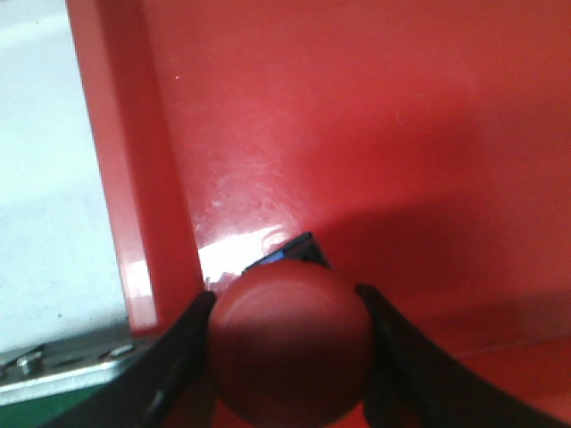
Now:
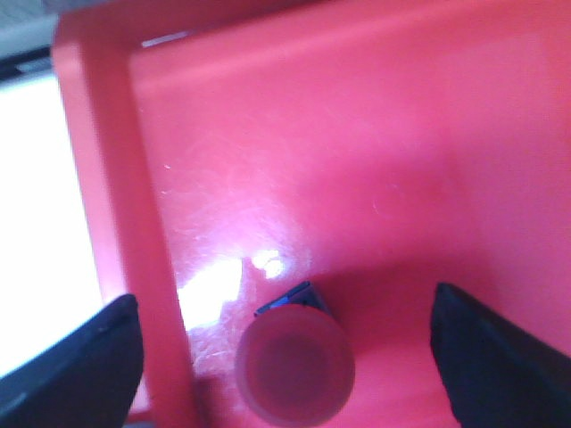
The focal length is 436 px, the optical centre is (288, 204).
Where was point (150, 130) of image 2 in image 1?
[158, 38]
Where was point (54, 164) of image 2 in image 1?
[57, 76]
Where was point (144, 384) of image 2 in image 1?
[155, 298]
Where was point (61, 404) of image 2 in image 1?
on the gripper
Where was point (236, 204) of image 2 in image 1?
[251, 119]
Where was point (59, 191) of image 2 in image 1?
[62, 105]
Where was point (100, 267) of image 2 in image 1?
[106, 179]
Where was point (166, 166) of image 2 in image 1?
[175, 76]
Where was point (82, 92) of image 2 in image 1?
out of view
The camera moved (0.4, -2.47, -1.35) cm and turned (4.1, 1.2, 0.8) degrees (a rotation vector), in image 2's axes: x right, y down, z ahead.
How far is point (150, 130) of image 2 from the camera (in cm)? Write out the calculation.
In image 1: (158, 38)
Lens distortion: small
Corrected for the turn = (158, 38) rotated by (-4.1, -1.2, -0.8) degrees = (149, 74)
Parallax in y = 74 - 130 = -56 px
Pixels from centre = 74 - 204 = -130 px
Depth = (focal length * move down - pixels from centre * move ahead) / parallax = (436 * (-2.47) - (-130) * (-1.35)) / (-56) = (-1076.92 - 175.5) / (-56) = -1252.42 / (-56) = 22.4 cm
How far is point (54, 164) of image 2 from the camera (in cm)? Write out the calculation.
In image 1: (57, 76)
Lens distortion: small
Corrected for the turn = (57, 76) rotated by (-4.1, -1.2, -0.8) degrees = (48, 111)
Parallax in y = 111 - 164 = -53 px
Pixels from centre = 111 - 204 = -93 px
Depth = (focal length * move down - pixels from centre * move ahead) / parallax = (436 * (-2.47) - (-93) * (-1.35)) / (-53) = (-1076.92 - 125.55) / (-53) = -1202.47 / (-53) = 22.7 cm
